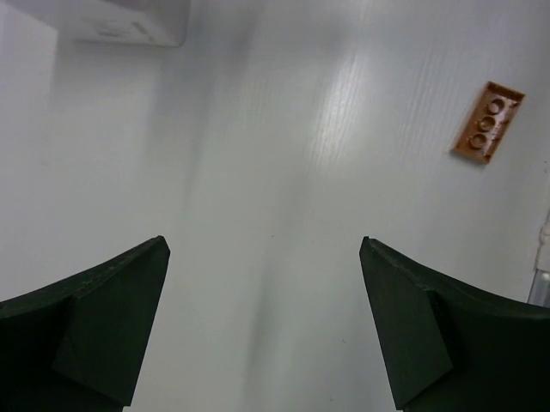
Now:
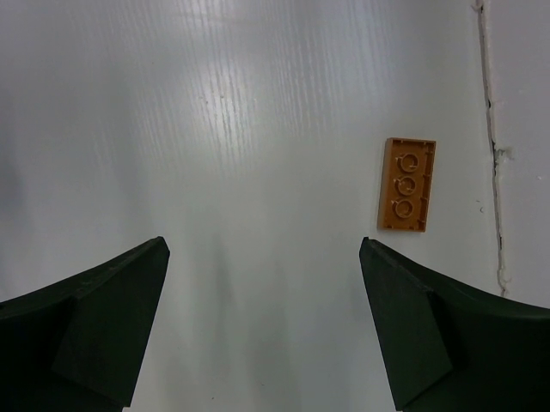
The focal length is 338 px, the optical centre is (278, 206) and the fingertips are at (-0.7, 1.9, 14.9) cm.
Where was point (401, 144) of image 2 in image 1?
[495, 89]
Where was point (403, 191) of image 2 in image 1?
[482, 127]
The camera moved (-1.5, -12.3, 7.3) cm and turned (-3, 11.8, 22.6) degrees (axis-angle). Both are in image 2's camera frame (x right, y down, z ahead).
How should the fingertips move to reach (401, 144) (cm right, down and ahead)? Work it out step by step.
In image 1: (495, 89)
Lens distortion: small
Without the rotation = (495, 89) rotated by (3, -11.8, -22.6) degrees = (354, 23)
Shift in y = 23 - 144 = -121 px
Pixels from centre = 23 - 206 = -183 px
Depth = (focal length × move down - pixels from centre × move ahead) / shift = (338 × (-12.3) - (-183) × 7.3) / (-121) = (-4157.4 - (-1335.9)) / (-121) = -2821.5 / (-121) = 23.3 cm
Right of the camera = (x - centre x) × depth / focal length = (401 - 278) × 23.3 / 338 = 8.5 cm
Down from the camera = (y - centre y) × depth / focal length = (144 - 206) × 23.3 / 338 = -4.3 cm
Offset = (right, down, depth) - fingertips = (8.5, -4.3, 23.3) - (-0.7, 1.9, 14.9) = (9.2, -6.2, 8.4) cm
Between the fingers? no
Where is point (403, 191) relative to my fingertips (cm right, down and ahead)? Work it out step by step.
In image 1: (482, 127)
Lens distortion: small
Without the rotation = (482, 127) rotated by (3, -11.8, -22.6) degrees = (356, 61)
Shift in y = 61 - 191 = -130 px
Pixels from centre = 61 - 206 = -145 px
Depth = (focal length × move down - pixels from centre × move ahead) / shift = (338 × (-12.3) - (-145) × 7.3) / (-130) = (-4157.4 - (-1058.5)) / (-130) = -3098.9 / (-130) = 23.8 cm
Right of the camera = (x - centre x) × depth / focal length = (403 - 278) × 23.8 / 338 = 8.8 cm
Down from the camera = (y - centre y) × depth / focal length = (191 - 206) × 23.8 / 338 = -1.1 cm
Offset = (right, down, depth) - fingertips = (8.8, -1.1, 23.8) - (-0.7, 1.9, 14.9) = (9.5, -3.0, 8.9) cm
Between the fingers? no
